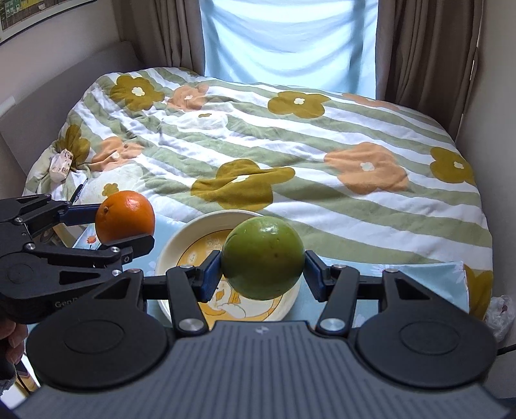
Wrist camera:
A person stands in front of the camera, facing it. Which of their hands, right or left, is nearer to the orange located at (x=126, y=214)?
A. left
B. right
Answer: B.
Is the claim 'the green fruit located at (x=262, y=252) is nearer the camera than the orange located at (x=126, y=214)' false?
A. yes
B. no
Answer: B.
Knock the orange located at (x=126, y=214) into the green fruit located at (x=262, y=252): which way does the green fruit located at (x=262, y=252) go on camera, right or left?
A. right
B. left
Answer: A.
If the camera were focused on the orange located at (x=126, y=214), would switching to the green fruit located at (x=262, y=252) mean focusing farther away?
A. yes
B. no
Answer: B.
